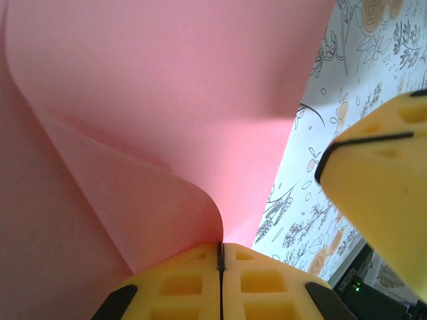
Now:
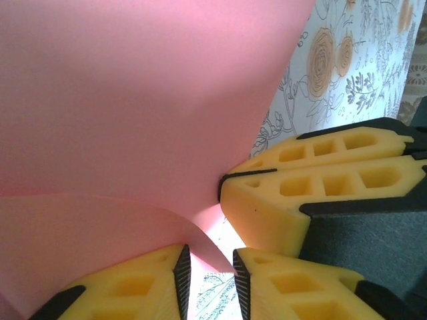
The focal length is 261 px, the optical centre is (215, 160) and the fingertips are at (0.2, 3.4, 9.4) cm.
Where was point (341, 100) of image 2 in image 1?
[388, 46]
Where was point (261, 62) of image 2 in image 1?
out of view
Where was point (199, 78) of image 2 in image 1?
out of view
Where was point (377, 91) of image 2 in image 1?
[420, 51]
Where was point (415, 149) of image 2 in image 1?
out of view
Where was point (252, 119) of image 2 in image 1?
[312, 29]
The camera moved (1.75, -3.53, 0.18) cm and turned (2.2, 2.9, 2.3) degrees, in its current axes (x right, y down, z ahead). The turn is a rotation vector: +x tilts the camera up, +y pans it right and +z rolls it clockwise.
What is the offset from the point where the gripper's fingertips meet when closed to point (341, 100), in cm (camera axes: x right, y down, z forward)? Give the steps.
In image 1: (388, 46)
Lens distortion: small
Without the rotation = (388, 46) rotated by (-2.2, -2.9, -2.3) degrees = (363, 55)
Shift in y = 55 - 100 = -45 px
Pixels from centre = 55 - 160 = -105 px
Depth = (focal length · move down - pixels from centre · move ahead) / shift = (261 · (-3.53) - (-105) · 0.18) / (-45) = (-921.33 - (-18.9)) / (-45) = -902.43 / (-45) = 20.1 cm
Right of the camera ≈ 9.8 cm
Down from the camera ≈ -4.7 cm
From the fingertips = (right, down, depth) - fingertips = (9.8, -4.7, 20.1) - (0.2, 3.4, 9.4) = (9.6, -8.1, 10.7) cm
Would closing now pinch that exact spot? no
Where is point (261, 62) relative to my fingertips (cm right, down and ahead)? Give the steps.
In image 1: out of view, so can't triangulate
Estimated depth ≈ 10.6 cm
Right of the camera = (x - centre x) · depth / focal length = (261 - 215) · 10.6 / 261 = 1.9 cm
Down from the camera = (y - centre y) · depth / focal length = (62 - 160) · 10.6 / 261 = -4.0 cm
From the fingertips = (right, down, depth) - fingertips = (1.9, -4.0, 10.6) - (0.2, 3.4, 9.4) = (1.7, -7.4, 1.2) cm
Would closing now pinch that exact spot? no
